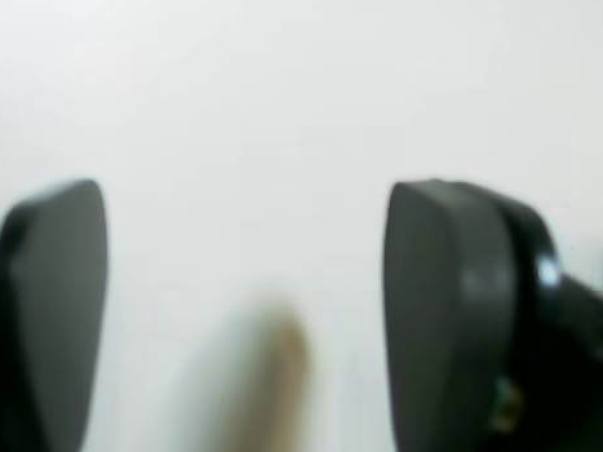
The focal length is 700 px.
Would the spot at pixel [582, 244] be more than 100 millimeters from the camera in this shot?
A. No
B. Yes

B.

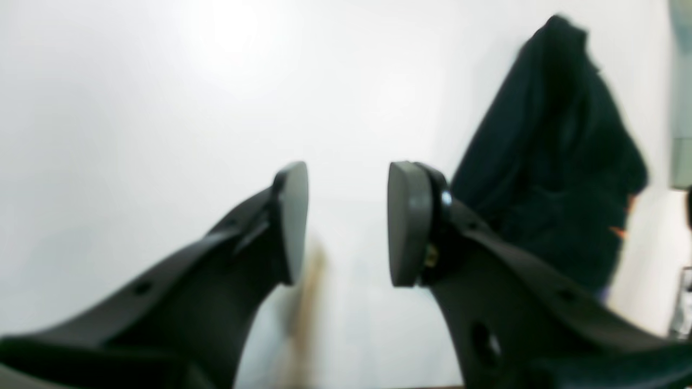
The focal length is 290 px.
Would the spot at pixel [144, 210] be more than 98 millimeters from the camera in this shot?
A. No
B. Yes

B.

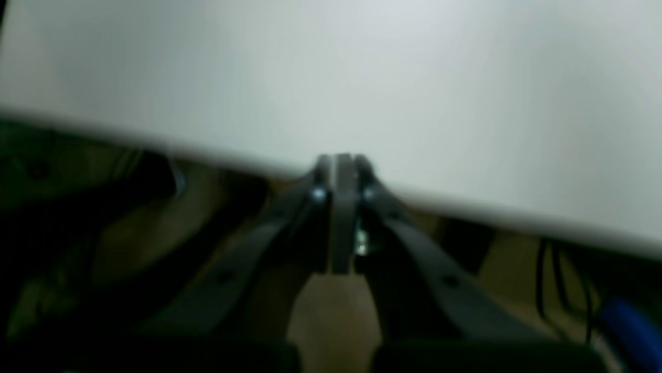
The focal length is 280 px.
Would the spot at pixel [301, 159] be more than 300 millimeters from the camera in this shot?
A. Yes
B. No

B.

